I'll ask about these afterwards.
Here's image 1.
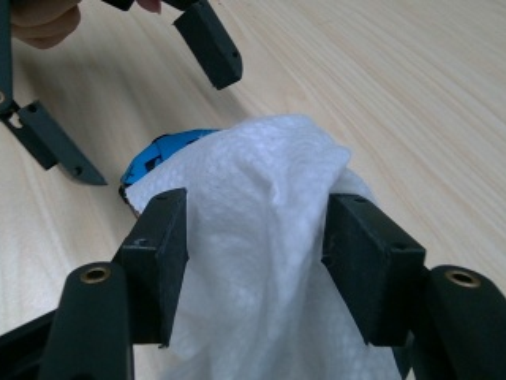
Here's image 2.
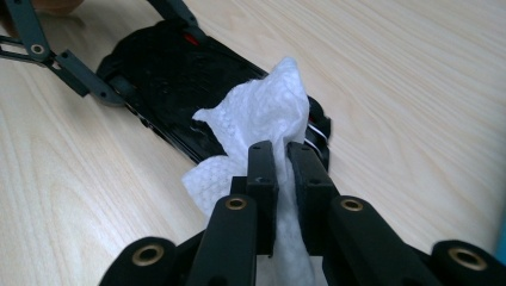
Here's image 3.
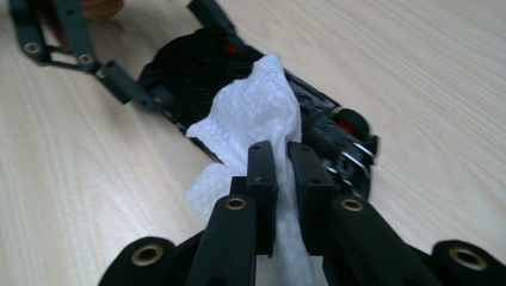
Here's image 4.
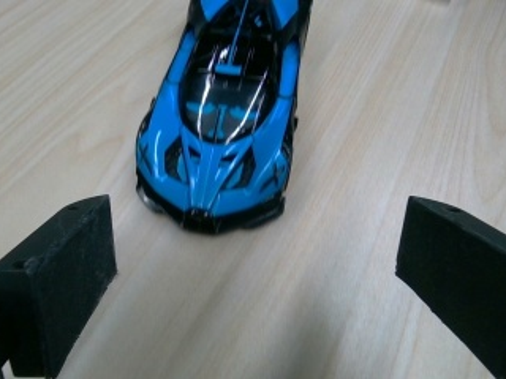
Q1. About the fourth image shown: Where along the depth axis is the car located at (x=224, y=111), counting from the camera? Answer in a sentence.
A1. I'd estimate 5.9 inches.

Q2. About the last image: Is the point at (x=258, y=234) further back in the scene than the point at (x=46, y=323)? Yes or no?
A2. Yes

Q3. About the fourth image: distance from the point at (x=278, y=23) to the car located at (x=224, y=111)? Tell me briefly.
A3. Around 2.3 inches, point to point.

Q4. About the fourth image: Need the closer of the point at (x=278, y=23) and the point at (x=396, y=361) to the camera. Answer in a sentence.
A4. The point at (x=396, y=361) is closer.

